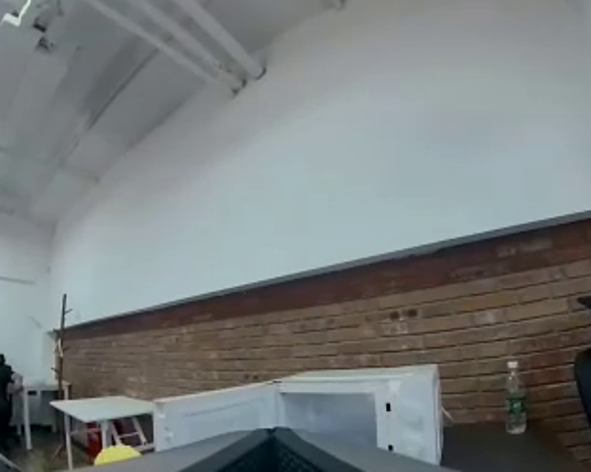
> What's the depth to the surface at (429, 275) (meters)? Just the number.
1.07
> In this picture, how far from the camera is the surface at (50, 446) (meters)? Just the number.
2.01
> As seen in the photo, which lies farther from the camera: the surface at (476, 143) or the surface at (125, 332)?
surface at (125, 332)
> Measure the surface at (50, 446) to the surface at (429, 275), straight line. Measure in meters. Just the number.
4.04
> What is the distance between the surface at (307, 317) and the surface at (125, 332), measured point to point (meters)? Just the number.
1.80
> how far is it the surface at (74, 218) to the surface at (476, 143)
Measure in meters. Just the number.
4.31
